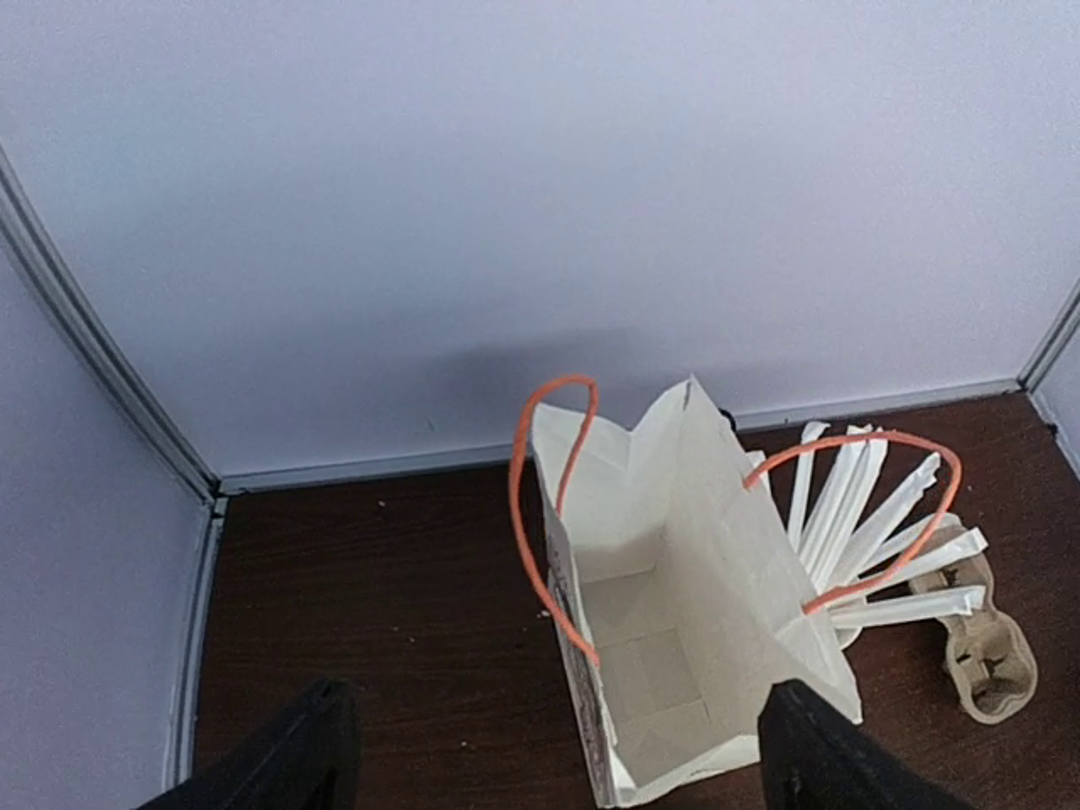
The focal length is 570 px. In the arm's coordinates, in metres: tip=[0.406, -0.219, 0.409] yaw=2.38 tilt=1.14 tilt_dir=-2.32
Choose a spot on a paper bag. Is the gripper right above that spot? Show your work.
Paper bag: at (653, 510)
Spot straight below the gripper: (571, 806)
Error right in the picture ≈ 0.062 m
Error up in the picture ≈ 0.197 m
Picture right, in the arm's axes = (cos(yaw), sin(yaw)) = (cos(2.38), sin(2.38)) = (-0.724, 0.690)
Picture up, in the arm's axes = (-sin(yaw), cos(yaw)) = (-0.690, -0.724)
Move = error right * picture right + error up * picture up = 0.062 * (-0.724, 0.690) + 0.197 * (-0.690, -0.724) = (-0.181, -0.100) m
Target = tip + move = (0.406, -0.219) + (-0.181, -0.100) = (0.225, -0.319) m
Distance to move = sqrt((-0.181)^2 + (-0.100)^2) = 0.207 m
Lined up (within 0.02 m)? 0.207 >= 0.02, so no
